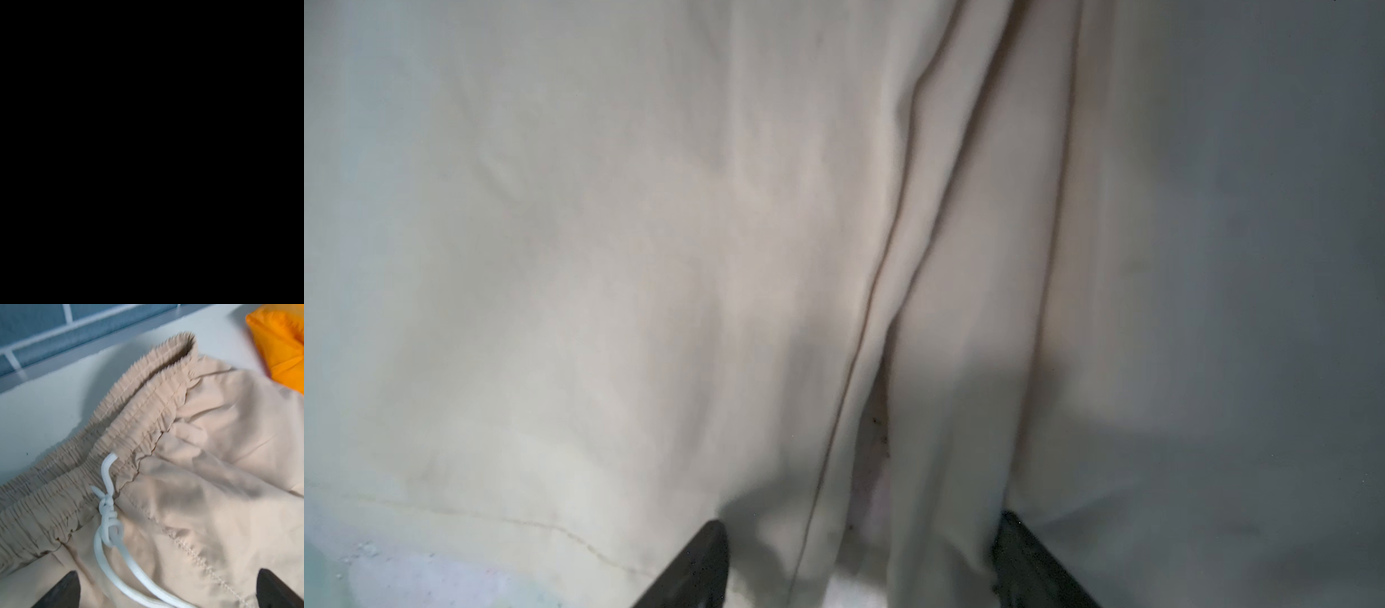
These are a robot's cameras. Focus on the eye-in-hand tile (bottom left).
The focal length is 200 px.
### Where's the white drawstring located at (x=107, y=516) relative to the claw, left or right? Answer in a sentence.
For the white drawstring located at (x=107, y=516), it's left.

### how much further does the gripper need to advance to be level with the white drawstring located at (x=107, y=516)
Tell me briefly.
Looks like 6.3 centimetres.

